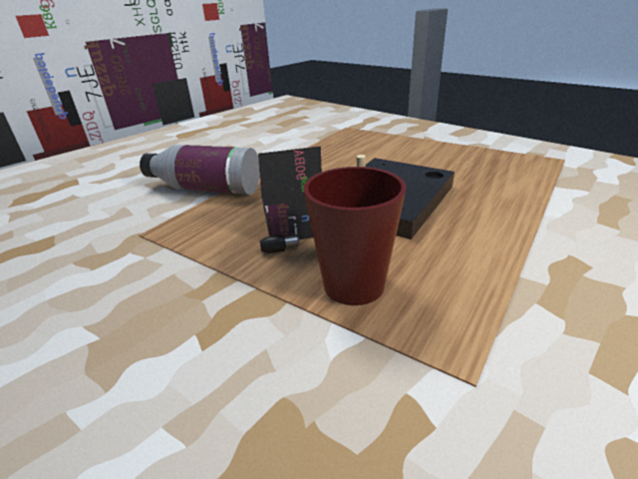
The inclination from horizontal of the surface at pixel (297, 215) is 90°.
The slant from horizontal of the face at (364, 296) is 83°.
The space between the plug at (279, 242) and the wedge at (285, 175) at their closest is 0.2 in.
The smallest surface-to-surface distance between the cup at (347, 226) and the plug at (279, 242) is 1.8 in.
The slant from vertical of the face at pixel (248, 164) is 0°.
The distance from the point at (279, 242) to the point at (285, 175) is 2.4 in.
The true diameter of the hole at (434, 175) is 0.8 in.
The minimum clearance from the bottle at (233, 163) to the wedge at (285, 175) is 0.5 in.
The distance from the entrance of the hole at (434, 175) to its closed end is 0.2 in.
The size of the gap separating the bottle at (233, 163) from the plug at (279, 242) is 4.1 in.
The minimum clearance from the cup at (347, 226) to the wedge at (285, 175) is 1.8 in.
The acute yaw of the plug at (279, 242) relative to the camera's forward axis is 80°.
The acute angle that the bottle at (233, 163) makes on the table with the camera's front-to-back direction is 74°.
